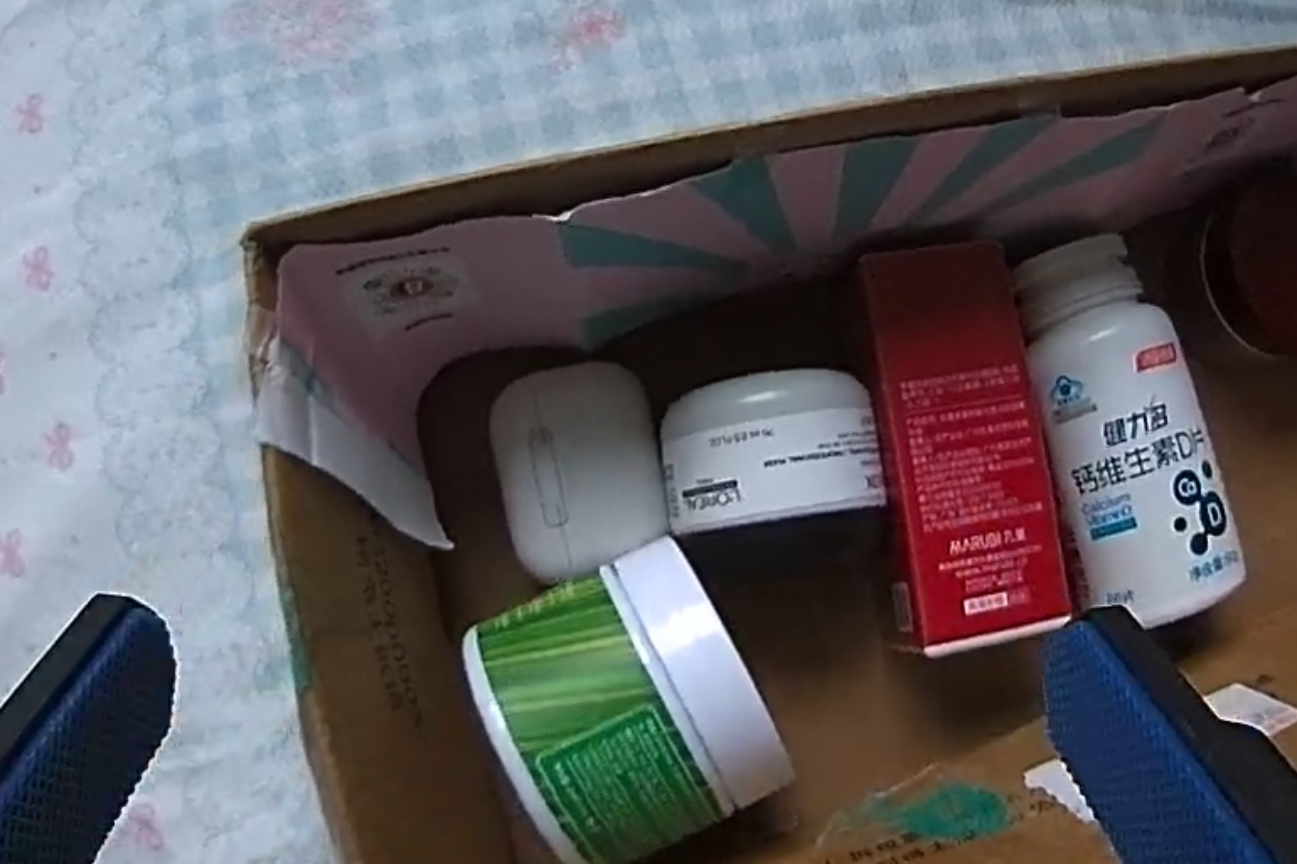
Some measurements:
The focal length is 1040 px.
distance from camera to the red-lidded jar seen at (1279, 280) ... 258mm
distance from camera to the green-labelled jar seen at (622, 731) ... 202mm
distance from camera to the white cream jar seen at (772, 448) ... 235mm
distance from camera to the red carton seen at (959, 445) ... 248mm
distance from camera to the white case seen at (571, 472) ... 264mm
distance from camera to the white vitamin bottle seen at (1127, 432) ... 243mm
